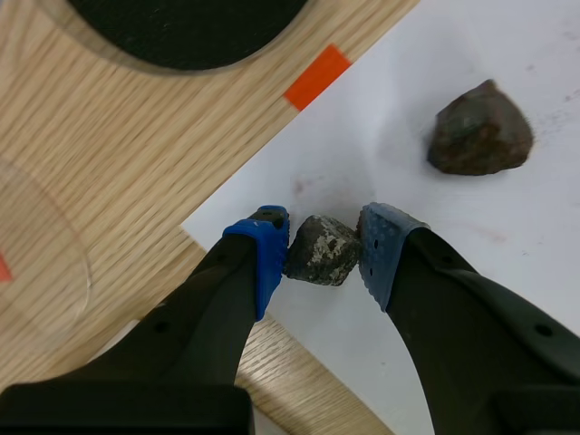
please estimate depth for the small grey speckled mineral near (324, 249)
Give it in mm. Just the number. 113
How far should the jaws open to grab the small grey speckled mineral near (324, 249), in mm? Just the number. 23
What's the depth of the darker brown rock near (484, 136) in this frame, in mm? Just the number. 86
